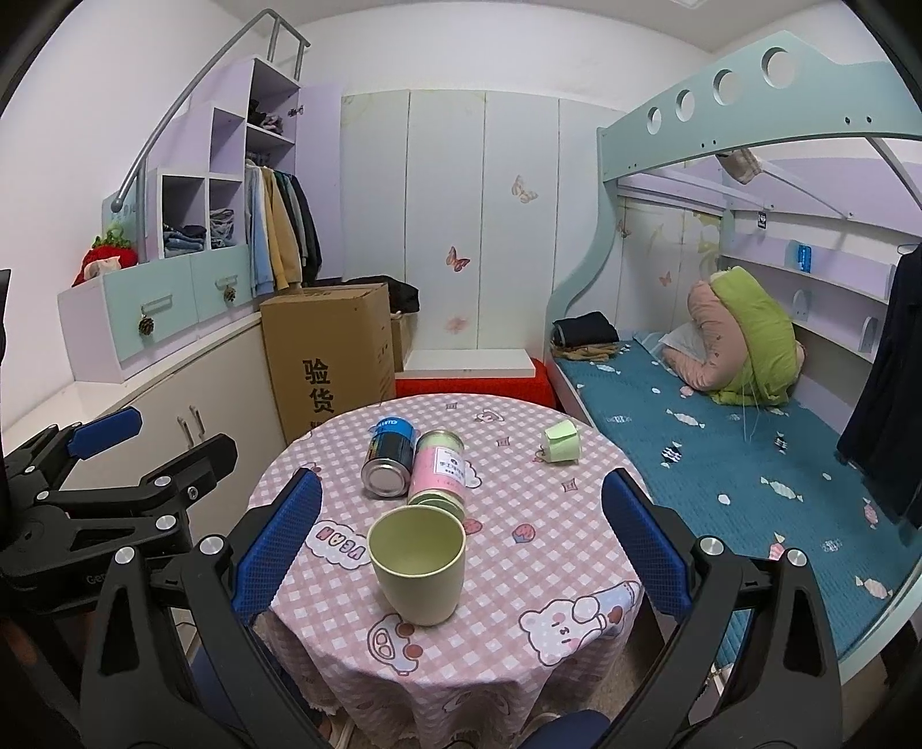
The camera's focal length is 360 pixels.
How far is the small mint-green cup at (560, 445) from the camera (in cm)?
53.1
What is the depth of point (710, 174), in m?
1.512
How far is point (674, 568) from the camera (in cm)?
6.5
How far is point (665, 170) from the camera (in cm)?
121.0
